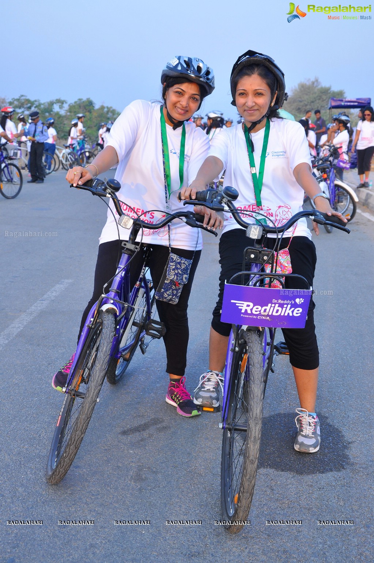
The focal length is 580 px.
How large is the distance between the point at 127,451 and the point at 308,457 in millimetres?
1002

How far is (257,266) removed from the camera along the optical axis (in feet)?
9.25

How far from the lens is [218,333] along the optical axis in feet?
11.5

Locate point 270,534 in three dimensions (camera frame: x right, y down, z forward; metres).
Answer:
(0.37, 1.12, 2.56)

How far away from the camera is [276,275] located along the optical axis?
257 cm

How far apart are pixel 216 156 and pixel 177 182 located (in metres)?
0.30

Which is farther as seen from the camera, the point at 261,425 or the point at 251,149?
the point at 251,149

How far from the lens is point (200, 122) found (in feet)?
60.6

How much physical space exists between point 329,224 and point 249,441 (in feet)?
3.36

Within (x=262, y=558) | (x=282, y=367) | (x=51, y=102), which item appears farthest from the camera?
(x=51, y=102)

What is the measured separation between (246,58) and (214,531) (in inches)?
93.6

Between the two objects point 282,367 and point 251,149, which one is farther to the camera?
point 282,367

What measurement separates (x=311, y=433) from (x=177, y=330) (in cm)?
102

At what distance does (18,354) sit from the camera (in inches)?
174

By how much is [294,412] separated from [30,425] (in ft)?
5.41

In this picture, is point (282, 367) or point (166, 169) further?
point (282, 367)

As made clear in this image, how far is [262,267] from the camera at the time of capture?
2.81 m

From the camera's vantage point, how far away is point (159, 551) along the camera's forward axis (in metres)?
2.41

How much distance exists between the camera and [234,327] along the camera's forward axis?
2.81 meters

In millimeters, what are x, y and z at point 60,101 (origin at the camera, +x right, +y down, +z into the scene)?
(-9269, -13272, 42594)

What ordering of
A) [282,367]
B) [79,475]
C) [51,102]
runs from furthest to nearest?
1. [51,102]
2. [282,367]
3. [79,475]

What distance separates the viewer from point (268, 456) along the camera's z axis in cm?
320

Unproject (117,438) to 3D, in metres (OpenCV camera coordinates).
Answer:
(-0.39, 0.89, 3.30)
